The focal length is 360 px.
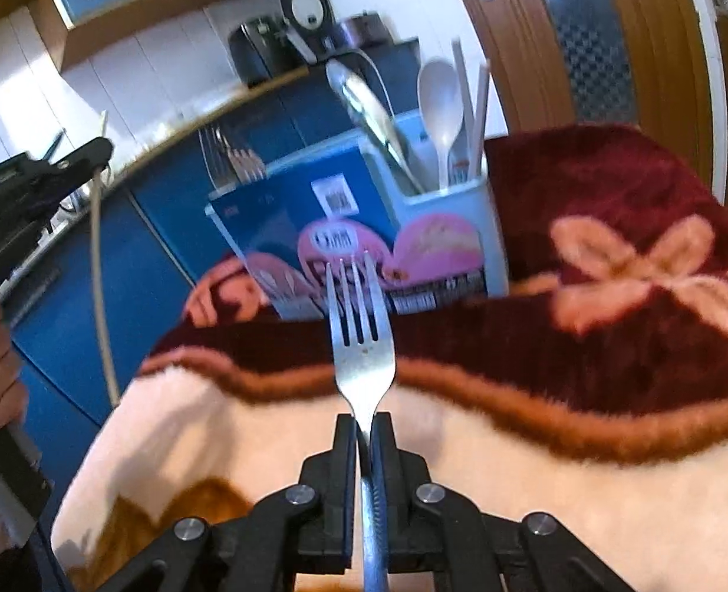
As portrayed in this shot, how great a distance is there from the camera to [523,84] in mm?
1108

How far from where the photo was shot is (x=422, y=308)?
0.234 metres

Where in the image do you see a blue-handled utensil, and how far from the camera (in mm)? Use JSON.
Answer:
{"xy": [368, 112], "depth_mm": 221}

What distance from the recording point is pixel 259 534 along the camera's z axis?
60 mm

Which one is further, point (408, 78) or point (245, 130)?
point (408, 78)

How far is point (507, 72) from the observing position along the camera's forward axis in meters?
1.106

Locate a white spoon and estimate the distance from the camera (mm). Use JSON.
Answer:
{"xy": [439, 100], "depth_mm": 195}

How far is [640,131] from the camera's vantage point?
1.039 feet

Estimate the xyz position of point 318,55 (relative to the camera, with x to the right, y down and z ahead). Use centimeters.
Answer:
(-15.9, -88.0, 109.9)

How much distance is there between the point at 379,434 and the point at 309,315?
18.1 centimetres

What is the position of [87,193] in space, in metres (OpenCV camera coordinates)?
(-0.817, -0.331, 0.817)

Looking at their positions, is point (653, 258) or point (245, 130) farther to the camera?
point (245, 130)

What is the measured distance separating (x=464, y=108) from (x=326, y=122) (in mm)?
907

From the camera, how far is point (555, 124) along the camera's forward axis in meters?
1.146

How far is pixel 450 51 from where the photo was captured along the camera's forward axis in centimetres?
119.0

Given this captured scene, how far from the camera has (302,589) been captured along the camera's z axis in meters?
0.119

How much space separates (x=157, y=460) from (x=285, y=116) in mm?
890

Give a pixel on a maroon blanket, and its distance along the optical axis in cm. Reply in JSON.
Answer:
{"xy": [625, 289], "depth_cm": 17.3}

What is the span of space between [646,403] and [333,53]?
137.7 centimetres

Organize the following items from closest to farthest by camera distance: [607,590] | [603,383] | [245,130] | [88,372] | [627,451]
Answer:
1. [607,590]
2. [627,451]
3. [603,383]
4. [88,372]
5. [245,130]

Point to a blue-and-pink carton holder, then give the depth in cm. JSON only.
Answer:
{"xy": [359, 230], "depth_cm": 20.4}

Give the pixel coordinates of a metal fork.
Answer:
(362, 336)
